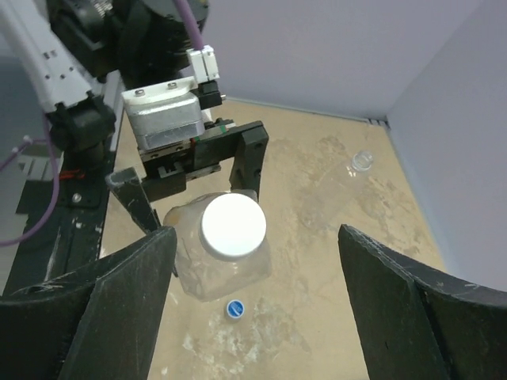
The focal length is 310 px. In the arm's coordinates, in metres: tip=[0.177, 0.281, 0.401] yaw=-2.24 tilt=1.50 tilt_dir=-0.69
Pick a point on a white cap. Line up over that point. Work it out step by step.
White cap: at (233, 222)
Spot straight below the gripper: (235, 267)
Gap right in the image ≈ -0.006 m
Gap up in the image ≈ 0.021 m
Image right, in the arm's axes = (cos(yaw), sin(yaw)) = (cos(-2.24), sin(-2.24)) = (-0.620, -0.784)
Image up, in the arm's axes = (-sin(yaw), cos(yaw)) = (0.784, -0.620)
Move = gap right × image right + gap up × image up = -0.006 × (-0.620, -0.784) + 0.021 × (0.784, -0.620) = (0.020, -0.008) m
Target = tip + move = (0.177, 0.281) + (0.020, -0.008) = (0.197, 0.273) m
Length of the move = √(0.020² + (-0.008)²) = 0.022 m
Lined up already (within 0.02 m)? 0.022 ≥ 0.02, so no
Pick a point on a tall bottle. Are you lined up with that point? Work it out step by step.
Tall bottle: at (341, 185)
Spot straight below the gripper: (235, 267)
Gap right in the image ≈ 0.218 m
Gap up in the image ≈ 0.253 m
Image right, in the arm's axes = (cos(yaw), sin(yaw)) = (cos(-2.24), sin(-2.24)) = (-0.620, -0.784)
Image up, in the arm's axes = (-sin(yaw), cos(yaw)) = (0.784, -0.620)
Move = gap right × image right + gap up × image up = 0.218 × (-0.620, -0.784) + 0.253 × (0.784, -0.620) = (0.063, -0.328) m
Target = tip + move = (0.177, 0.281) + (0.063, -0.328) = (0.240, -0.047) m
Length of the move = √(0.063² + (-0.328)²) = 0.334 m
Lined up (within 0.02 m)? 0.334 ≥ 0.02, so no
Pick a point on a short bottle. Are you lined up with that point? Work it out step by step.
Short bottle: at (223, 252)
Spot straight below the gripper: (235, 267)
Gap right in the image ≈ -0.010 m
Gap up in the image ≈ 0.003 m
Image right, in the arm's axes = (cos(yaw), sin(yaw)) = (cos(-2.24), sin(-2.24)) = (-0.620, -0.784)
Image up, in the arm's axes = (-sin(yaw), cos(yaw)) = (0.784, -0.620)
Move = gap right × image right + gap up × image up = -0.010 × (-0.620, -0.784) + 0.003 × (0.784, -0.620) = (0.009, 0.006) m
Target = tip + move = (0.177, 0.281) + (0.009, 0.006) = (0.186, 0.287) m
Length of the move = √(0.009² + 0.006²) = 0.011 m
Lined up (within 0.02 m)? 0.011 < 0.02, so yes
